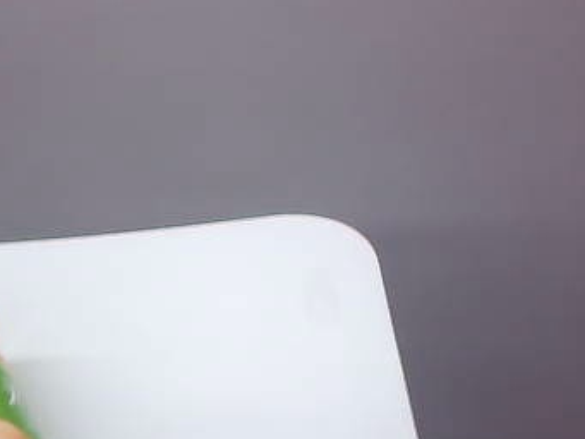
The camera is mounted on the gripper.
[request] Relative to the camera, is point column 568, row 55 nearer than point column 448, row 295?
[reply] Yes
[request] Relative to the camera, is point column 330, row 259 nearer than point column 258, row 208?
[reply] Yes
[request] How far is point column 138, row 131 from me, looking through this camera (metres)?
[reply] 0.799m
[request] What is the distance between the camera and point column 52, row 115 (metres)?
[reply] 0.785m
[request] Guess how far point column 155, row 52 is from the lens. Answer in metres.
[reply] 0.749m
